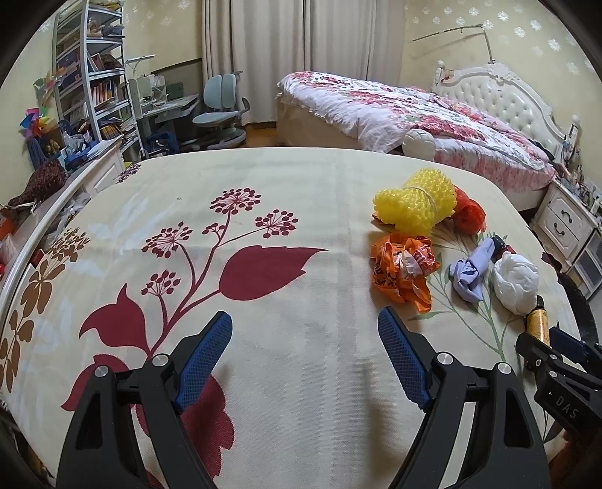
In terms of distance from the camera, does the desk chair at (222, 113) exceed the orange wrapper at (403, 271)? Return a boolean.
true
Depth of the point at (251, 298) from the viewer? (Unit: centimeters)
roughly 16.1 centimeters
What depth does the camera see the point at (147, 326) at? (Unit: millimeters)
roughly 139 millimeters
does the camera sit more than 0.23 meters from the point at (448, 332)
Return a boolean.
false
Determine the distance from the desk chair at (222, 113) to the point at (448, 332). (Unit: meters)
roughly 2.483 meters
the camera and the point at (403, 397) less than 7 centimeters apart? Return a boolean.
false
